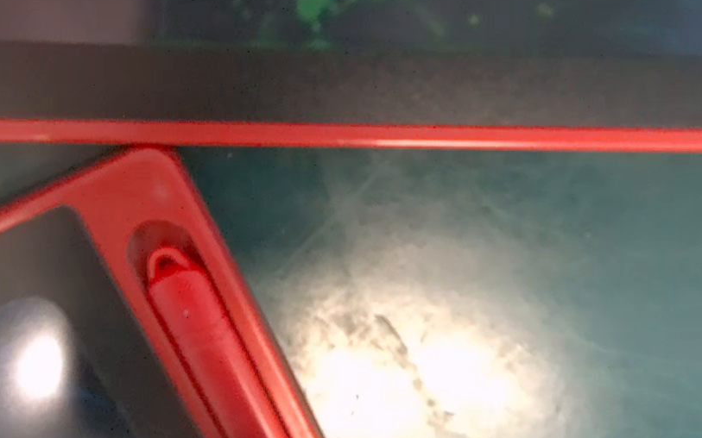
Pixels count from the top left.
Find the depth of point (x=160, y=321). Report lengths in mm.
82 millimeters

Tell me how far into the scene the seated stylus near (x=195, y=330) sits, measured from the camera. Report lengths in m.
0.083 meters

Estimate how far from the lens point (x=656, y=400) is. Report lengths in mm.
110 millimeters

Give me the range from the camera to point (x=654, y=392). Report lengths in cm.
10.9 centimeters

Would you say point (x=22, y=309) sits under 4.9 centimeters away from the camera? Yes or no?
no

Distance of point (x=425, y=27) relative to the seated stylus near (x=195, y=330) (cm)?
5.0 centimeters

